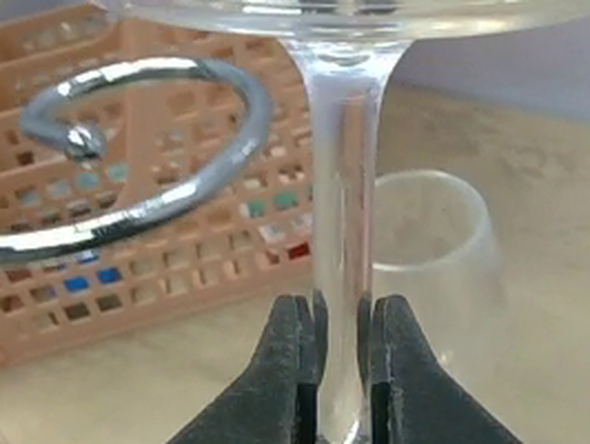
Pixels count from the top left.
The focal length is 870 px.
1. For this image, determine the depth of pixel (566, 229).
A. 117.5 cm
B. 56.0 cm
B
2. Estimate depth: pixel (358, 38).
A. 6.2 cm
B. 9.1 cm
B
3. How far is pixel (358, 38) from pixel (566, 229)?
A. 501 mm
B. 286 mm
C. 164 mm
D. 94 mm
A
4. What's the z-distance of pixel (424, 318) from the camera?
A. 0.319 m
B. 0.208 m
A
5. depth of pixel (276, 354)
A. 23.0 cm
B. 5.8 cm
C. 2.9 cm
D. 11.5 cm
D
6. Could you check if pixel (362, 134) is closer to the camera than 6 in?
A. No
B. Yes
B
